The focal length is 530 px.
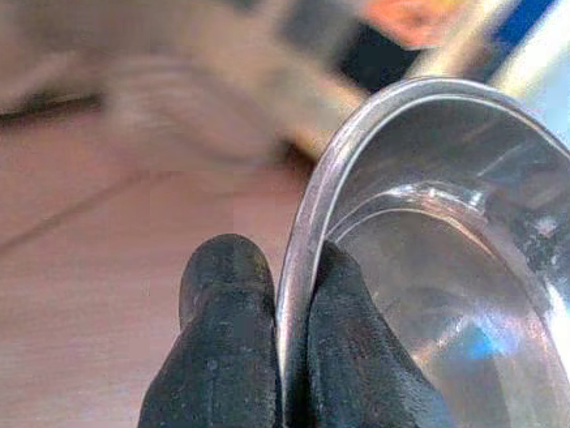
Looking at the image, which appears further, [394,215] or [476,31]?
[476,31]

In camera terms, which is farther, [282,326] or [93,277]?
[93,277]

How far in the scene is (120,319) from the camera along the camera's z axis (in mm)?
176

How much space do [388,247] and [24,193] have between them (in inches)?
5.47

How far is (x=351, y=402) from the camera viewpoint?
0.061 m

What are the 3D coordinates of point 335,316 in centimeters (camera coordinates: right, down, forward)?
(0.7, 1.4, 7.2)

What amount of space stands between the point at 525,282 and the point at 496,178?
1.64 inches

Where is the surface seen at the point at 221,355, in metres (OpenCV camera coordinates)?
(-0.008, 0.017, 0.062)

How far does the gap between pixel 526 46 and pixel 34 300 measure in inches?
8.92

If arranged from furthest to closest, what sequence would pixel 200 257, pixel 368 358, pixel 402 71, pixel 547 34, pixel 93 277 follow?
1. pixel 402 71
2. pixel 547 34
3. pixel 93 277
4. pixel 200 257
5. pixel 368 358

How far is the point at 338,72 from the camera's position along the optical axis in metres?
0.266

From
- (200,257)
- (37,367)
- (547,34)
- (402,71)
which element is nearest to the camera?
(200,257)

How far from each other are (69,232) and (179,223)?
5.0 cm

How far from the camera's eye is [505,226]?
0.177 m

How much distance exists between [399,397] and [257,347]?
1.8cm

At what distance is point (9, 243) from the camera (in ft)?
0.575

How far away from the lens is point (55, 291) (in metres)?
0.171

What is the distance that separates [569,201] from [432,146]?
0.177 feet

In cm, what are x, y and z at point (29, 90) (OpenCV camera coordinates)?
(-9.9, -4.8, 19.6)

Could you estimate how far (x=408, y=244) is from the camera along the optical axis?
0.527ft

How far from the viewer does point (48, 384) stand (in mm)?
147

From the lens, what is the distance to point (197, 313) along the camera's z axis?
71mm
